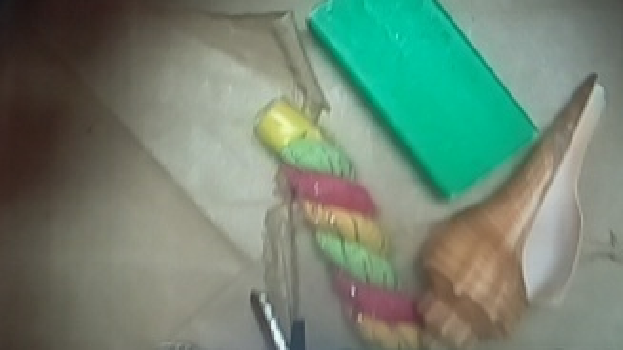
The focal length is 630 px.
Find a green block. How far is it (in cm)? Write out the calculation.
Pixel: (397, 44)
Endpoints: (375, 111), (467, 40)
Size in the image = sqrt((467 - 375)^2 + (111 - 40)^2) = 116 px
Physical size ≈ 3.0 cm
Depth = focal length * physical size / size in the image = 630 * 3.0 / 116 = 16.3 cm
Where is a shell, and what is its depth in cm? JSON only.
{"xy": [473, 301], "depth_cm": 15.7}
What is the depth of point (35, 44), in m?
0.181
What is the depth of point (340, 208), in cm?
17.2
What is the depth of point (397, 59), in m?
0.163
